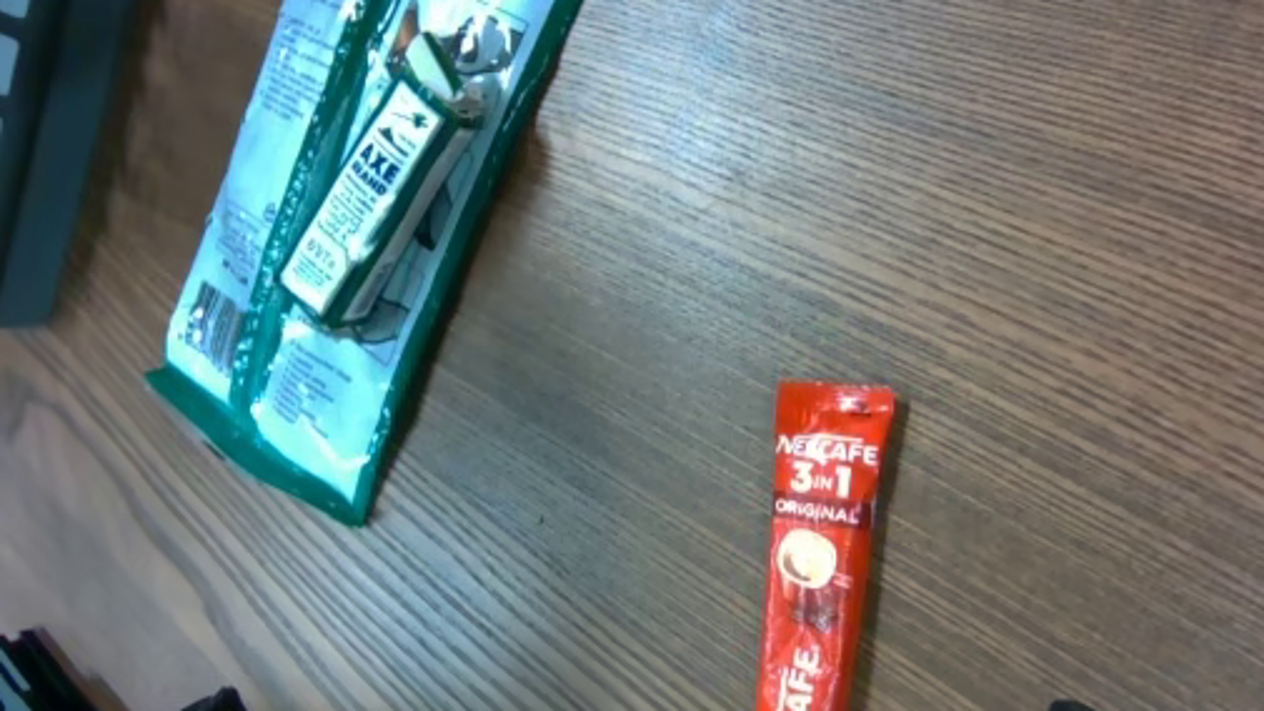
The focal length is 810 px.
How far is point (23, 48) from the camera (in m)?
0.37
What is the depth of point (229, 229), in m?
0.34
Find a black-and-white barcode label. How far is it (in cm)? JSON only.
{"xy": [214, 314], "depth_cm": 34.8}
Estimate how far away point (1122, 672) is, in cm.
20.3
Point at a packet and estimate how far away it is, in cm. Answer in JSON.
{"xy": [832, 426], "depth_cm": 22.9}
